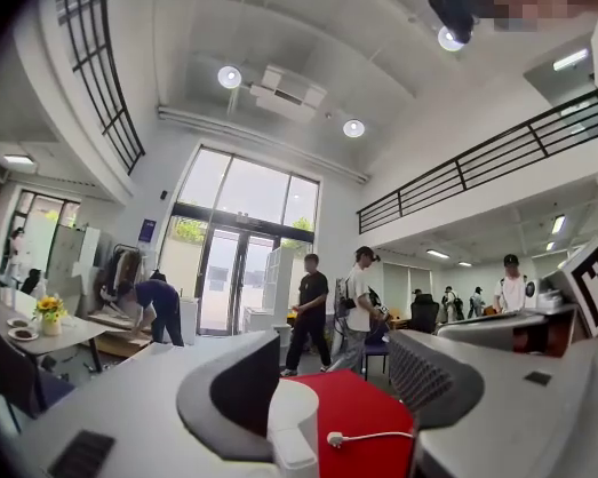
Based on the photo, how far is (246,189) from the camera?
396.7cm

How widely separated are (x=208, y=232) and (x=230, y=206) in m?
0.731

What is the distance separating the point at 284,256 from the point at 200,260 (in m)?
1.739

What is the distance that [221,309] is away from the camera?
3.225m

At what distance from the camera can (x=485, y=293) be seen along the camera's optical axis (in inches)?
122.82

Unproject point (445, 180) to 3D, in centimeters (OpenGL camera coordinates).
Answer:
(261.4, 114.2, -238.2)

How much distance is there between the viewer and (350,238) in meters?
4.397

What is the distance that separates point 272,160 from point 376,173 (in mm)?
2767

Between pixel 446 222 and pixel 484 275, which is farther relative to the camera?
pixel 484 275

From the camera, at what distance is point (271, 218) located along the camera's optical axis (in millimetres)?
4051

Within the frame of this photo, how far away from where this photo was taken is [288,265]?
2.872 m

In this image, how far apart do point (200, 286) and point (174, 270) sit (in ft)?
1.921

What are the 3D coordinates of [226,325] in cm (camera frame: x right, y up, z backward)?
(-148.5, -168.8, -317.3)

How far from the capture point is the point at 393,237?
329.3cm

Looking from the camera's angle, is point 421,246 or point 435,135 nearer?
point 435,135

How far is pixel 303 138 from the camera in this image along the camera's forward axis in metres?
4.241
